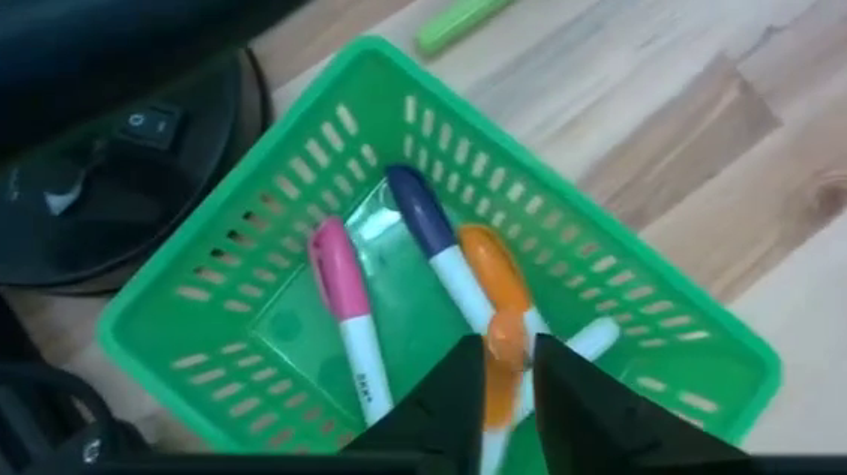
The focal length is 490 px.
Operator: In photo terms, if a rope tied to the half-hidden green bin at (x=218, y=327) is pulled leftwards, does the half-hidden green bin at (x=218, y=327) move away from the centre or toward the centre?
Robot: away from the centre
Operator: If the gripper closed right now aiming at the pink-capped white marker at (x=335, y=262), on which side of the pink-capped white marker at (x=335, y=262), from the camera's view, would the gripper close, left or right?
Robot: right
